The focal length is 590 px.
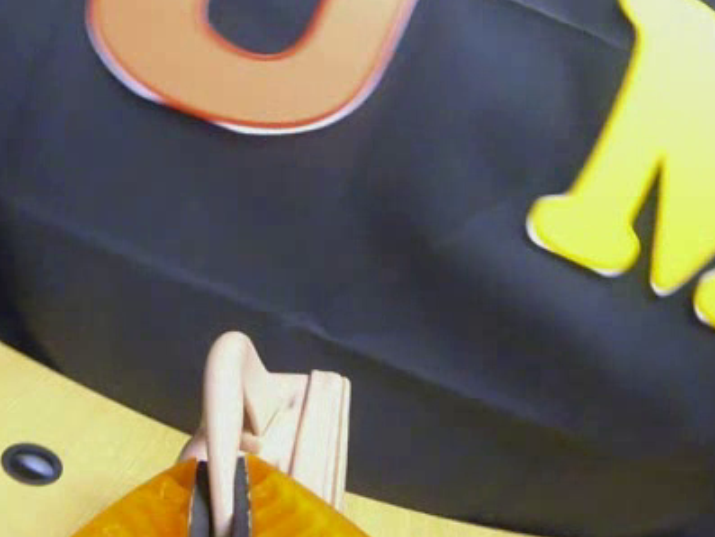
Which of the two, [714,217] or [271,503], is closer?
[271,503]

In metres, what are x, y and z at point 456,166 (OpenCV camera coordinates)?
(0.079, -0.088, 0.434)

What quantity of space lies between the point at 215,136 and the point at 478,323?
278 mm

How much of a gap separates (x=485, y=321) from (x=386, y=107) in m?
0.215

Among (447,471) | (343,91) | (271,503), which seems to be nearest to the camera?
(271,503)

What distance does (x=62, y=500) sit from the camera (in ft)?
1.166

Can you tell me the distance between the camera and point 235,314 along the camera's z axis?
47.2 cm

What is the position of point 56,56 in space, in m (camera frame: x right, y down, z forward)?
(-0.246, -0.200, 0.395)

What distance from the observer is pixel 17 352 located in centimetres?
48.8

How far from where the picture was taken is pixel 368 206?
44.4 centimetres

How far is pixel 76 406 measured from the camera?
0.461m

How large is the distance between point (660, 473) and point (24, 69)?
2.596ft

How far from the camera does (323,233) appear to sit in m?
0.450

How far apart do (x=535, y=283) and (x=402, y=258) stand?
0.118 m

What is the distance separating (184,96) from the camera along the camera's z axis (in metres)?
0.413

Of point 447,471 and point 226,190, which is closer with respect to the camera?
point 226,190

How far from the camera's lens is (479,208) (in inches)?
17.50
